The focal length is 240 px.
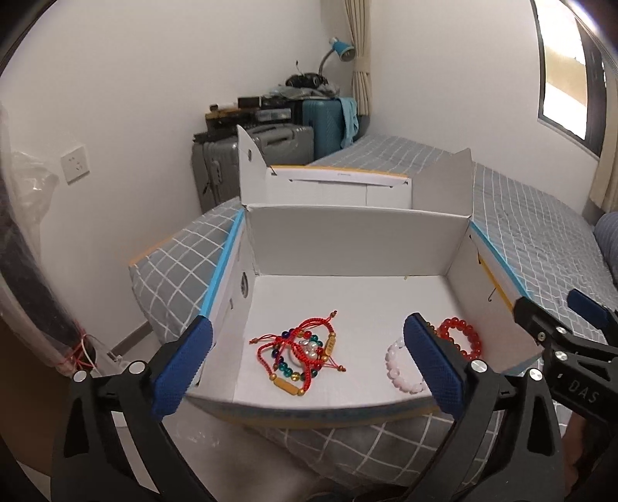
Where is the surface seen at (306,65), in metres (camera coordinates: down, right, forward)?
(-1.021, -0.001, 0.993)

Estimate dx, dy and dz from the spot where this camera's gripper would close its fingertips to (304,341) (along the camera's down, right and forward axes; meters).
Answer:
(0.069, -0.003, 0.139)

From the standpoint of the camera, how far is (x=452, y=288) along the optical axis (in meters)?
0.347

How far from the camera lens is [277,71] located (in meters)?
0.875

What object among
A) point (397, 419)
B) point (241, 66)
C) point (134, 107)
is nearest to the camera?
point (397, 419)

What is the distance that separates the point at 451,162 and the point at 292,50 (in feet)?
3.485

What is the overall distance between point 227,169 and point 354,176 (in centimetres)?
39.8

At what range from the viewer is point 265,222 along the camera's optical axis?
1.000 ft

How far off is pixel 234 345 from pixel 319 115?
0.969 metres

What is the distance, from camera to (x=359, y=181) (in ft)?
1.695

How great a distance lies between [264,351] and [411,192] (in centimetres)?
47.9

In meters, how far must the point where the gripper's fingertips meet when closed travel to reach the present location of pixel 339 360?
0.162

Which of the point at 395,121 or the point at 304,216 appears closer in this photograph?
the point at 304,216

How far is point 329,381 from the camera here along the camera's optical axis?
0.238 m

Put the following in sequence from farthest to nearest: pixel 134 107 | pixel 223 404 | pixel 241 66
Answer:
pixel 241 66 → pixel 134 107 → pixel 223 404

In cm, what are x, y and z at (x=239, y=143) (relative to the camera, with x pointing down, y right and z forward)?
(-14.7, -9.1, 28.5)

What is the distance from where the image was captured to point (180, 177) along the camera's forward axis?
76.3cm

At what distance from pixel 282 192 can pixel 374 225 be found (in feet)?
0.883

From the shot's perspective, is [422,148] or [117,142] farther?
[422,148]

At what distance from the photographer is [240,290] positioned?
0.278m

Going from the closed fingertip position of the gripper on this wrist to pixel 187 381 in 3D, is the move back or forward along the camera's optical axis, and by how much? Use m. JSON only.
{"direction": "back", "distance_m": 0.053}

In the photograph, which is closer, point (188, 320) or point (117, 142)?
point (188, 320)

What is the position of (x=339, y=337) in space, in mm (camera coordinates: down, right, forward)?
(105, 41, 285)

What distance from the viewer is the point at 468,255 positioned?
0.305m

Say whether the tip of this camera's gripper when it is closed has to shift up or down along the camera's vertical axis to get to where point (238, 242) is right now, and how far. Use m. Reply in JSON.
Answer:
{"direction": "up", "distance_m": 0.048}

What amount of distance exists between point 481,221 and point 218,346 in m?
0.760

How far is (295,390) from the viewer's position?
22.6 centimetres
